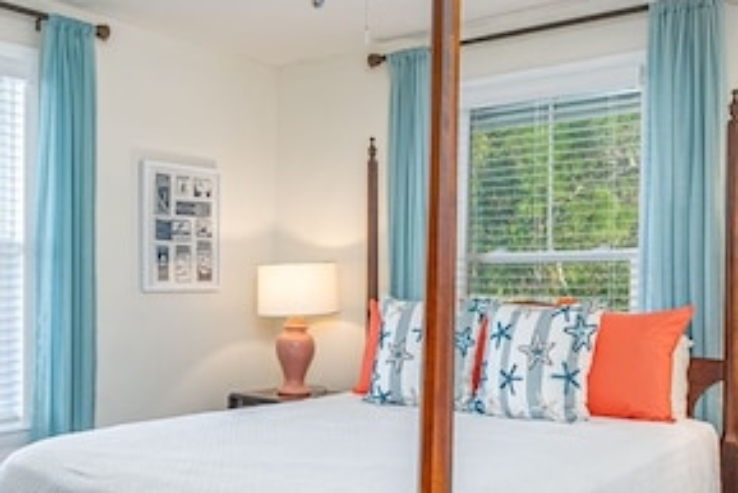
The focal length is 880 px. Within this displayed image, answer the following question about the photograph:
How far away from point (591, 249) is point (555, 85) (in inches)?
29.2

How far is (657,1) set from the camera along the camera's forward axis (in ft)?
12.1

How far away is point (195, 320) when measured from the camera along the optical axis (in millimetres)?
4410

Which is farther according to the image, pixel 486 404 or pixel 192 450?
pixel 486 404

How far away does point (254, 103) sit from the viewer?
483 cm

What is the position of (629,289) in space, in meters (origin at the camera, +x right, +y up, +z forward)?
(1.09, -0.19, 3.87)

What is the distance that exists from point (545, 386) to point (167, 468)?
58.8 inches

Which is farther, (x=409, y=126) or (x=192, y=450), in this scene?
(x=409, y=126)

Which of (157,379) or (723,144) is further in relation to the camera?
(157,379)

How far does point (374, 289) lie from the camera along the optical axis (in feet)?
14.4

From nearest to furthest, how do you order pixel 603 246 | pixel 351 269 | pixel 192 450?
pixel 192 450 < pixel 603 246 < pixel 351 269

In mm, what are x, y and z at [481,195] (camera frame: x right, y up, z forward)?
(514, 234, 4246)

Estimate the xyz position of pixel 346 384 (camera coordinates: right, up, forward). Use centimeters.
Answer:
(-13, -73, 459)

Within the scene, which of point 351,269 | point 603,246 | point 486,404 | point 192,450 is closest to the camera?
point 192,450

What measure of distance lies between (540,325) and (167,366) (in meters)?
1.89

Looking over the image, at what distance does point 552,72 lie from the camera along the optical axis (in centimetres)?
404

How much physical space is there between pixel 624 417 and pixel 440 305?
1872mm

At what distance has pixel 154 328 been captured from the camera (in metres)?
4.20

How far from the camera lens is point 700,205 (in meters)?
3.49

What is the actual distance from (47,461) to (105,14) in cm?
238

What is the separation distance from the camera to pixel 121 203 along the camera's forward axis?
405cm

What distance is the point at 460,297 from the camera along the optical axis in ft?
13.6

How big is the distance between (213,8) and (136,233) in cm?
110
